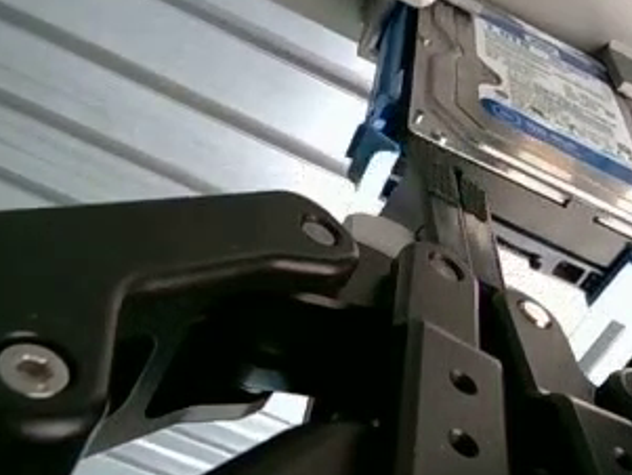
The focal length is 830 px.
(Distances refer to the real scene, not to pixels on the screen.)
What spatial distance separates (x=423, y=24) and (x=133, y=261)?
202 millimetres

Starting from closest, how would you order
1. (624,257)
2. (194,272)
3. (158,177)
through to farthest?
(194,272), (624,257), (158,177)

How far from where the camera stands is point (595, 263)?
0.219 m

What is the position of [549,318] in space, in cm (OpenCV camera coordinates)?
(3.7, 1.3, 12.9)

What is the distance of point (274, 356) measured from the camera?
0.377 feet

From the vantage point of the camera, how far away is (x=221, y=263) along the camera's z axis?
100mm

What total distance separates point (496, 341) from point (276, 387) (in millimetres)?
34

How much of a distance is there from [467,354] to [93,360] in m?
0.046

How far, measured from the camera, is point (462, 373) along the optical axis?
97 millimetres

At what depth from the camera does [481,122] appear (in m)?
0.226

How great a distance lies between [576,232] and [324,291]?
0.120 meters

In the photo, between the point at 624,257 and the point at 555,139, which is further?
the point at 555,139

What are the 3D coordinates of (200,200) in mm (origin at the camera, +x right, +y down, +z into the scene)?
(-15, -5, 109)

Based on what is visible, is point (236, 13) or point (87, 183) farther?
point (87, 183)

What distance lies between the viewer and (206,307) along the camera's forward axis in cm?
10.3

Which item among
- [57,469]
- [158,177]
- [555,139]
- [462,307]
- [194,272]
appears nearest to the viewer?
[57,469]

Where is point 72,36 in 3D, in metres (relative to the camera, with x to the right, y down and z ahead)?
(-0.105, -0.087, 0.373)

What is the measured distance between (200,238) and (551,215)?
134mm

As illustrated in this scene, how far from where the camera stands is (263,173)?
15.54 inches

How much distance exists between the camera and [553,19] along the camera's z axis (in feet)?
1.090

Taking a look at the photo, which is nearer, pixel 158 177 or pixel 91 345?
pixel 91 345

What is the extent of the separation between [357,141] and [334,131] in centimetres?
16.9

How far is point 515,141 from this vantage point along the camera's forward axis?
0.227 m
